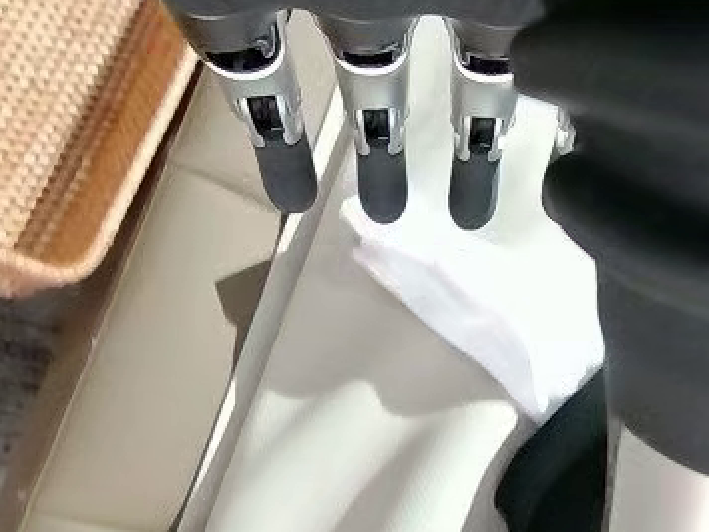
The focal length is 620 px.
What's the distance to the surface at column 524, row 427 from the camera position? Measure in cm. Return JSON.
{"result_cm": 32.2}
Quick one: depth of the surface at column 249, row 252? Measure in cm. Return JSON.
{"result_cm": 43.4}
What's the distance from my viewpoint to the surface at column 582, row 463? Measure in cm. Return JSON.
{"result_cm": 27.8}
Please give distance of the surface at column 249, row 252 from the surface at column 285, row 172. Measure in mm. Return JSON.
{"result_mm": 275}
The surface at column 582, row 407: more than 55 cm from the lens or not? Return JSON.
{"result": false}
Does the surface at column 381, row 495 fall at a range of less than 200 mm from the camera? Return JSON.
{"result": false}
